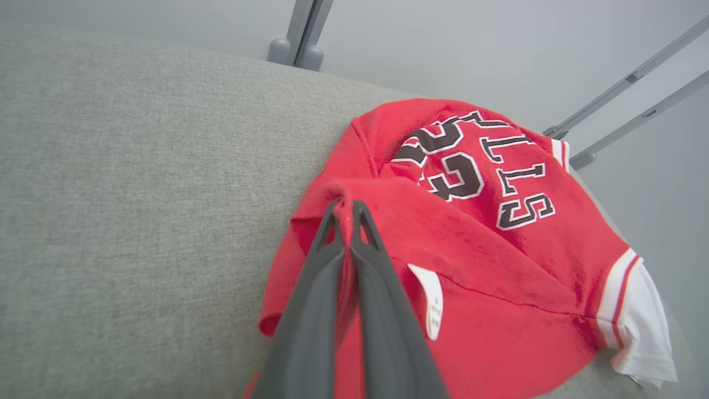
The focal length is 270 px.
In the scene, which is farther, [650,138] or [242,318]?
[650,138]

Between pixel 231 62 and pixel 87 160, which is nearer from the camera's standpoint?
pixel 87 160

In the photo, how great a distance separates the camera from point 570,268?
22.3cm

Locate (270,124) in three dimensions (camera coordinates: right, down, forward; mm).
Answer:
(-64, -50, 205)

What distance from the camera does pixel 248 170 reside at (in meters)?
0.174

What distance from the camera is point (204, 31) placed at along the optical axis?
46.1 centimetres

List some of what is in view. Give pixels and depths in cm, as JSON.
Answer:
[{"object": "red garment", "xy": [498, 260], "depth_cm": 19.0}]

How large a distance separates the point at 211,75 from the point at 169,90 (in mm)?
37

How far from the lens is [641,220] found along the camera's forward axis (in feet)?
2.787

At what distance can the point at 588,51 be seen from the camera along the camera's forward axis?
0.723 m

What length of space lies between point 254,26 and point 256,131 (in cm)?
39.3

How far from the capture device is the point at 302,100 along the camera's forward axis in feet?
0.779

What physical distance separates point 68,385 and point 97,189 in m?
0.088

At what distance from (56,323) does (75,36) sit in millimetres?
204

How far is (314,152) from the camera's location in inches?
8.11

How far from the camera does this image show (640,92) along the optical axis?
84.7 centimetres

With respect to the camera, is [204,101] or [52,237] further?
[204,101]

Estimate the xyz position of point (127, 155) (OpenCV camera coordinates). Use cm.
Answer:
(-12.8, -2.0, 14.8)
